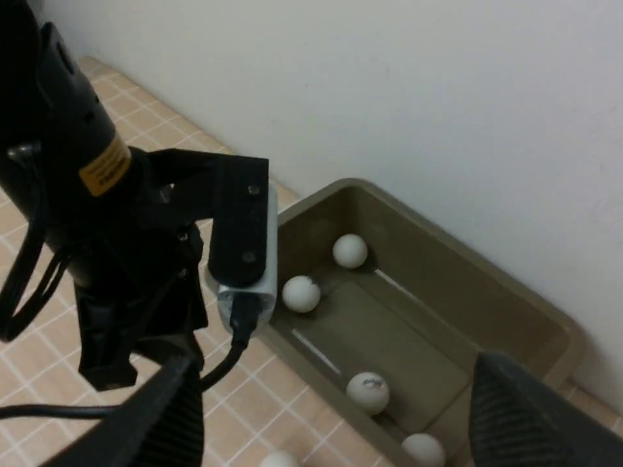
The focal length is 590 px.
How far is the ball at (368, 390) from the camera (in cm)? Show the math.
Real size ~ 3.9 cm
Endpoints: (353, 376), (385, 405)
Size in pixels = sqrt((385 - 353)**2 + (405 - 376)**2) = 43 px
Depth = focal length * real size / size in pixels = 590 * 3.9 / 43 = 53.5 cm
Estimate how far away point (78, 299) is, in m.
0.301
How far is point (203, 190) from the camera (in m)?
0.284
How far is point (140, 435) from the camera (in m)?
0.085
